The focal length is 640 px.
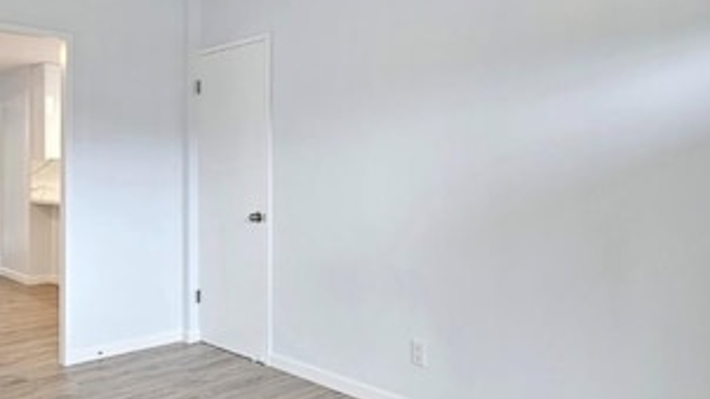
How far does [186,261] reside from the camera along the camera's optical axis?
14.4 feet

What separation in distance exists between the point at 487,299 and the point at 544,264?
1.06 feet

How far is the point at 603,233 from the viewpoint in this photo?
2535mm

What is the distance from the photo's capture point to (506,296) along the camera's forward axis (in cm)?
282

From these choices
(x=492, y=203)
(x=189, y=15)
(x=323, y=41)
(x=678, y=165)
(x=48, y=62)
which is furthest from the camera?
(x=48, y=62)

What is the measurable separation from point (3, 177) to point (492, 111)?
6.45 meters

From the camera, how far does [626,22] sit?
2454 millimetres

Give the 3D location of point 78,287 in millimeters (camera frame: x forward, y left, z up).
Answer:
(3869, 1749, -553)

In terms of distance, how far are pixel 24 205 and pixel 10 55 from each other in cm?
172

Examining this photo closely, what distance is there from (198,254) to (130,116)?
1.06m

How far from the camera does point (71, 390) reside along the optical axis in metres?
3.38

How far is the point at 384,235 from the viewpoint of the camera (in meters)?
3.29

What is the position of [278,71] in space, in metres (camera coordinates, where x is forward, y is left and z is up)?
(3.78, 0.48, 0.77)

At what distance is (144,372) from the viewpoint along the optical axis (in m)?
3.73

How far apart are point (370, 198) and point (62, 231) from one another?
1994 millimetres

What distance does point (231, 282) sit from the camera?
4.17m

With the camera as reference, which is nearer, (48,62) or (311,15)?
(311,15)

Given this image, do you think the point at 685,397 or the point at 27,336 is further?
the point at 27,336

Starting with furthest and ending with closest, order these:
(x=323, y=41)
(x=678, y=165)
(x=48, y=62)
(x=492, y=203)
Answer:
(x=48, y=62), (x=323, y=41), (x=492, y=203), (x=678, y=165)

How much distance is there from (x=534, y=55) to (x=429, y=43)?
1.80 ft

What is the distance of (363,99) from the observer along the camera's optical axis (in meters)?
3.34

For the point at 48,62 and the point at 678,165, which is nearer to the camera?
the point at 678,165

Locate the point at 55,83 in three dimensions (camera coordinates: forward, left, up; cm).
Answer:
(642, 318, 123)
